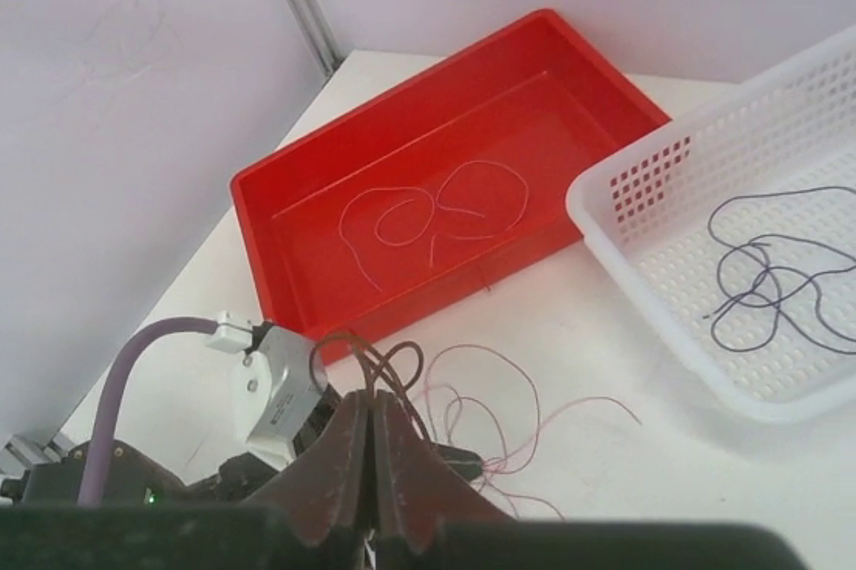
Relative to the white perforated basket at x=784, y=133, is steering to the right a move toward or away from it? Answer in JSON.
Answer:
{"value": "toward"}
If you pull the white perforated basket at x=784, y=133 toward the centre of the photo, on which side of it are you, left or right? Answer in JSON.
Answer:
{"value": "left"}
